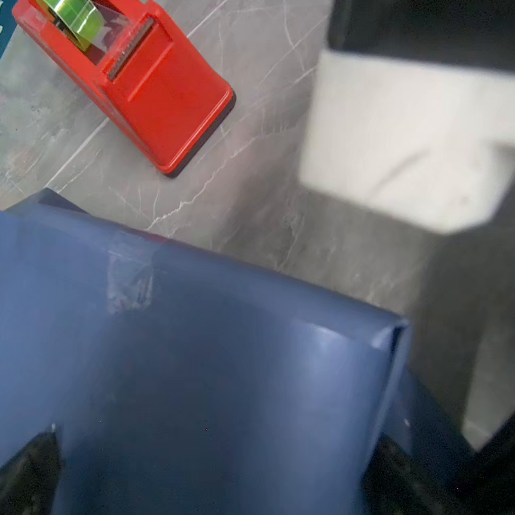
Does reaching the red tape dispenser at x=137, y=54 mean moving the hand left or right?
Left
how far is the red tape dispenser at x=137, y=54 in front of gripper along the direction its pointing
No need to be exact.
~12cm
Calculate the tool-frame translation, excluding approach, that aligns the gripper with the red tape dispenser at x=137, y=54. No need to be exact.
3cm to the left; 10cm up
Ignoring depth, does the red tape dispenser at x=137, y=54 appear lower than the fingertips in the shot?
No
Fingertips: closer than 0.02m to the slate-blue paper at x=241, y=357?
No
